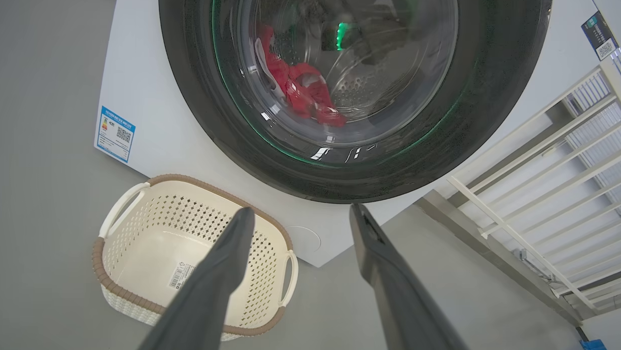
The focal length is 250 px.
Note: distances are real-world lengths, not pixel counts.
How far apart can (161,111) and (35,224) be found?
26.0 centimetres

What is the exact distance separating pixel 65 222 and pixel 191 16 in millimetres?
386

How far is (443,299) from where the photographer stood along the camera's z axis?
92.2 cm

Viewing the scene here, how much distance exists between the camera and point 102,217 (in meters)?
0.427

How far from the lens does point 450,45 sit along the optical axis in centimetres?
31.8

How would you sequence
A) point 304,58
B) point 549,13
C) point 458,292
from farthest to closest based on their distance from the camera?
point 458,292 > point 304,58 > point 549,13

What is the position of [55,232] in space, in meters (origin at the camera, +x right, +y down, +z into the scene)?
(-0.402, 0.091, 0.369)

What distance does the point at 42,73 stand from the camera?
1.677 ft

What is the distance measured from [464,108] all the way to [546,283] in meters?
1.999

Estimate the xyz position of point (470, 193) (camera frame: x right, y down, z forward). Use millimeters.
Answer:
(883, 103, 1348)

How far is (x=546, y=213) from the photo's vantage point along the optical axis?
133.3 cm

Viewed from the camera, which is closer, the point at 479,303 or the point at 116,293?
the point at 116,293

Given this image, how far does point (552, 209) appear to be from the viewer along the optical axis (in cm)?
130.7

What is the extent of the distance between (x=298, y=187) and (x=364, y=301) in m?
0.458

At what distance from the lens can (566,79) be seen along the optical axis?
0.319m

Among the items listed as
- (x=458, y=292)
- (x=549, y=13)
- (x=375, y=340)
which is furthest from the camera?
(x=458, y=292)

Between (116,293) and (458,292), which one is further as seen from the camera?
(458,292)

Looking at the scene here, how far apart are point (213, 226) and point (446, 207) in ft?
4.454

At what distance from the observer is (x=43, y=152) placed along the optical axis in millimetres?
427

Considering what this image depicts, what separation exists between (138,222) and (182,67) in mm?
275

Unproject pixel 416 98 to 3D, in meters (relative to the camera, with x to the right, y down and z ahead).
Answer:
(0.162, -0.117, 0.372)

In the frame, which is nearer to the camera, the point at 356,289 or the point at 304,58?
the point at 304,58

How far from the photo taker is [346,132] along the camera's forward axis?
1.417 feet
